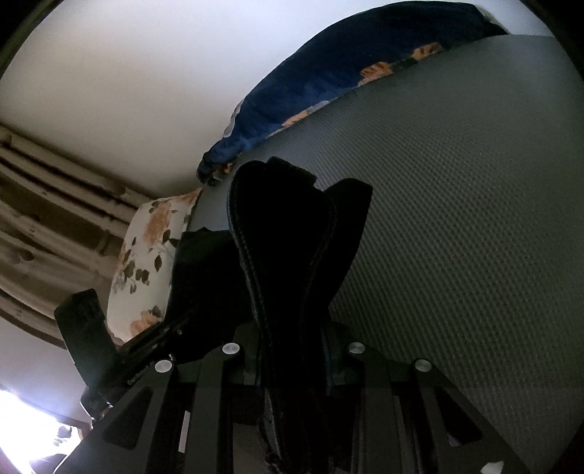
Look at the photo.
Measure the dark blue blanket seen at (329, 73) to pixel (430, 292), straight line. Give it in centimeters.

Around 35.6 cm.

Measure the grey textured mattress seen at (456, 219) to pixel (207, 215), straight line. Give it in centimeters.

Around 60.4 cm.

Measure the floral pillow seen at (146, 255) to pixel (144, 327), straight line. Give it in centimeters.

Around 25.9 cm.

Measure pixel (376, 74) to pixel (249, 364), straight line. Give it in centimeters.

Around 40.5 cm.

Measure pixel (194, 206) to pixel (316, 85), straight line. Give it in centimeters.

Around 59.8 cm.

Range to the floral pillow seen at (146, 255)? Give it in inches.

Around 27.7 in.

